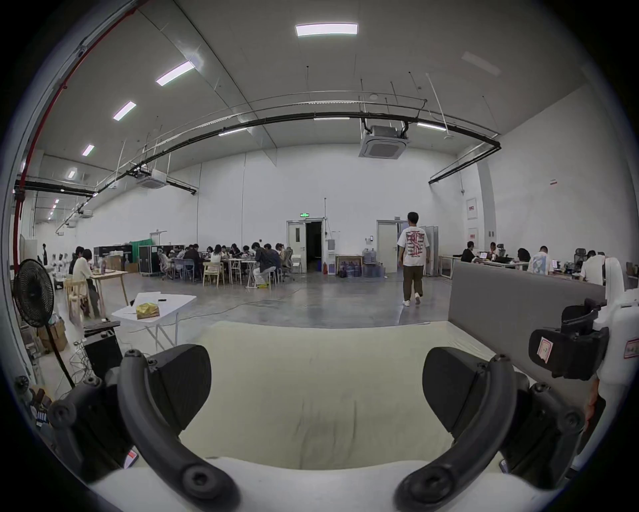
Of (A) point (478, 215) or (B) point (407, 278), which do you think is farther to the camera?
(A) point (478, 215)

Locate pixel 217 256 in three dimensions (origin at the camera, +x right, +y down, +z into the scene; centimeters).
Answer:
(-290.5, 0.0, 489.4)

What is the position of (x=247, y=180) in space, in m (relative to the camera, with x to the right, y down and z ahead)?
(-3.080, -3.275, 7.338)

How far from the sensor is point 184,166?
719.1 cm

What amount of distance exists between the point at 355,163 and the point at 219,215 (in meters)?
6.248

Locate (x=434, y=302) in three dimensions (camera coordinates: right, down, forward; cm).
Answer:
(235.8, 93.7, 335.8)

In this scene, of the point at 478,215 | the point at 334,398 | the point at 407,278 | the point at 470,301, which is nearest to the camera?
the point at 334,398

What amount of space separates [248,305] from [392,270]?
230.10 inches

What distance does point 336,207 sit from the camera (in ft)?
23.939

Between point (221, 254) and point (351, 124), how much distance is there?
6234mm

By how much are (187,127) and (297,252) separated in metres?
6.348

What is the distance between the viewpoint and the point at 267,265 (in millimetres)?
4889

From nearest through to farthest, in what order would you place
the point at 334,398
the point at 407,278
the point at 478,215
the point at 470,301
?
1. the point at 334,398
2. the point at 470,301
3. the point at 407,278
4. the point at 478,215

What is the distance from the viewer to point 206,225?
7525 millimetres

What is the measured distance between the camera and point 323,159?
23.539 feet

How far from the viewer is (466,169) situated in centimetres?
617.6

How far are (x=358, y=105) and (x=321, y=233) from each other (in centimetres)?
477.0

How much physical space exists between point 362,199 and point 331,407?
741.6 cm

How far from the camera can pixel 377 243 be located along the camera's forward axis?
730.4 cm

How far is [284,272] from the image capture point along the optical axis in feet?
21.005

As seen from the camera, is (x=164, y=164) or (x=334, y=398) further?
(x=164, y=164)

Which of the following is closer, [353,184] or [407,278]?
[407,278]

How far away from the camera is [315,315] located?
9.786 feet
